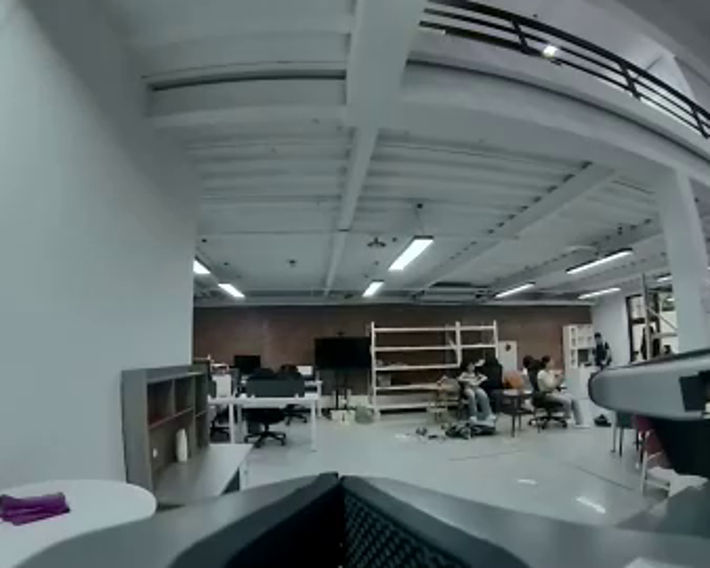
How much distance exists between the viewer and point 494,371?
207.41 inches

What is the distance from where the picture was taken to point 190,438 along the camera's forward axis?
175.8 cm

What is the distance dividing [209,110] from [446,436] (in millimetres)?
4967

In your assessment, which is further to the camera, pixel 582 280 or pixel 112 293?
pixel 582 280

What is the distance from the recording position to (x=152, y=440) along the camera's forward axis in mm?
1431

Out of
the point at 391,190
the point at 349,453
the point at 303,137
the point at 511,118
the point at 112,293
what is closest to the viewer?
the point at 112,293

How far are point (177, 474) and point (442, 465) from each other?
9.817 ft

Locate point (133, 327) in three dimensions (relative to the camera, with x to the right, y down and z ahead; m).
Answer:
(-1.118, 0.196, 1.385)

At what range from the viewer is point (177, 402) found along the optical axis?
1728 millimetres

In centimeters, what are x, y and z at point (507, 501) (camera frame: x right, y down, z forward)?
(140.8, 191.3, 232.5)

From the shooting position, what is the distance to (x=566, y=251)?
15.070 feet

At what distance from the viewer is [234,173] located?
2.498m

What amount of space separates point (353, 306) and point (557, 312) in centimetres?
380.8

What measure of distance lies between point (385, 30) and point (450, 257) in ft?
12.979

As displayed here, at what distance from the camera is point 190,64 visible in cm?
139.5

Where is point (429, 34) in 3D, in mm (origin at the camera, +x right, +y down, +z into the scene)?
(411, -1354, 1506)

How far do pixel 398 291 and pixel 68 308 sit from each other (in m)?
4.864

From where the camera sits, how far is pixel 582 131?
1676 mm

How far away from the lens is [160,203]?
5.660ft

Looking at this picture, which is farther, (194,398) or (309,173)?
(309,173)

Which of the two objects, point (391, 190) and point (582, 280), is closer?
point (391, 190)

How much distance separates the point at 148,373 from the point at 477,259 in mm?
4348

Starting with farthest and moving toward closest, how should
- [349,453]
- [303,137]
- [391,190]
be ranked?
1. [349,453]
2. [391,190]
3. [303,137]
